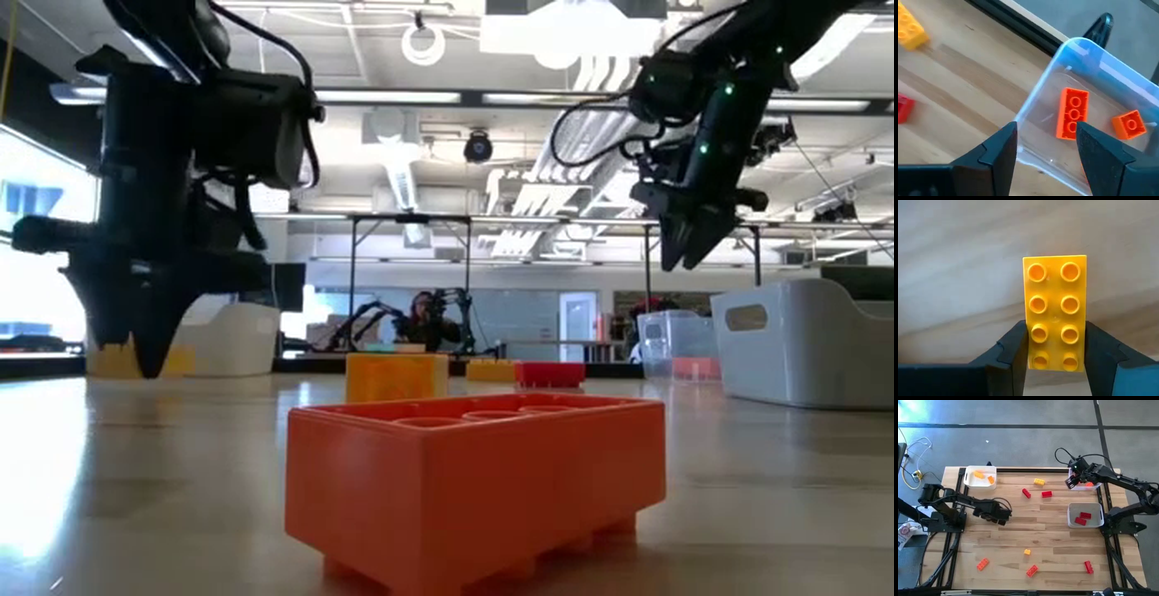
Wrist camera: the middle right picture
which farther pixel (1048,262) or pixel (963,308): pixel (963,308)
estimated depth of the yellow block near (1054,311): 8.8 cm
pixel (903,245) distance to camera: 14.4 cm
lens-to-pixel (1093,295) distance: 11.4 cm
